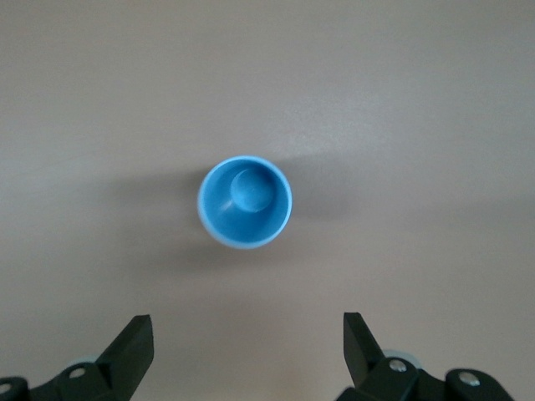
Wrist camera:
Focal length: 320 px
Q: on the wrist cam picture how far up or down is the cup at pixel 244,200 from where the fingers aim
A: up 3.4 centimetres
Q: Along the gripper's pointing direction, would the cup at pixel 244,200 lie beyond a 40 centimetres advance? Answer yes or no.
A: no
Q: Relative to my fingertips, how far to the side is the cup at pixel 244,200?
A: left 1.7 centimetres
